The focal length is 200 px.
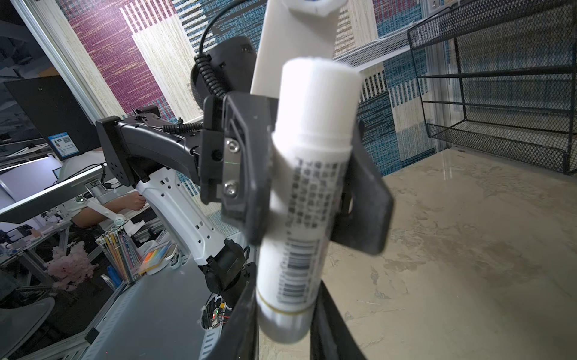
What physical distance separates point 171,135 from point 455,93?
2.588 ft

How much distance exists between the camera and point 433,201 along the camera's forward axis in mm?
517

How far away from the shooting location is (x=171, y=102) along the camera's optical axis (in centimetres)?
62.6

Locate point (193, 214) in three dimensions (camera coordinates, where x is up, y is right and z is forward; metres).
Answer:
(-0.070, -0.186, 0.413)

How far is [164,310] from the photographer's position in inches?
22.01

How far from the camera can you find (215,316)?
469 mm

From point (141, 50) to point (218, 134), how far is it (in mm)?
666

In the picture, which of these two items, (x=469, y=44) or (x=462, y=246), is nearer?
(x=462, y=246)

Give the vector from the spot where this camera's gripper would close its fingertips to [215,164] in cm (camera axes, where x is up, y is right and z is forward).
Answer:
(5.8, -4.1, 2.9)

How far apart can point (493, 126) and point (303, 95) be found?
764 millimetres

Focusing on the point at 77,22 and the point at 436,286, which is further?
the point at 77,22

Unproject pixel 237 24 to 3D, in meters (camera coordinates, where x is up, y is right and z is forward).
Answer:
(0.411, -0.136, 0.580)

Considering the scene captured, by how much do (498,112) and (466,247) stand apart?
0.392 m

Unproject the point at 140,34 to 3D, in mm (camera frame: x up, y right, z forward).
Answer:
(373, -403, 564)

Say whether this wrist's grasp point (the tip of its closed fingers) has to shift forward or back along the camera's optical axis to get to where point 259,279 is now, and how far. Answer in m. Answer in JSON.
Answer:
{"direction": "back", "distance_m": 0.019}

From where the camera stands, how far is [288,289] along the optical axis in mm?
66

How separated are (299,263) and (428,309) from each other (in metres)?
0.387

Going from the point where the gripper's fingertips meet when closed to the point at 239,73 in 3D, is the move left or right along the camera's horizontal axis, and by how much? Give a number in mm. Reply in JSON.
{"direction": "left", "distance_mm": 40}

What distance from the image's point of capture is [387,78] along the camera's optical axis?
0.671 metres

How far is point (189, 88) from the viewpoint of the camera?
2.031 ft

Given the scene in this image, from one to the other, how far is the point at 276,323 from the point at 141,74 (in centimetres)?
74.8

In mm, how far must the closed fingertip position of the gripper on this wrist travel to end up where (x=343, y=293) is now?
370

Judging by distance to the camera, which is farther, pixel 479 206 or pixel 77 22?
pixel 77 22

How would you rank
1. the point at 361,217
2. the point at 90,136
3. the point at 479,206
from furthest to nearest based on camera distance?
the point at 90,136 > the point at 479,206 > the point at 361,217

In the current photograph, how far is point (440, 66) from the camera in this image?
2.075ft

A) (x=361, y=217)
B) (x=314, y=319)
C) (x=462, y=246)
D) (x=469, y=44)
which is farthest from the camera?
(x=469, y=44)

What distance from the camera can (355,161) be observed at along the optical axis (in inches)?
2.38
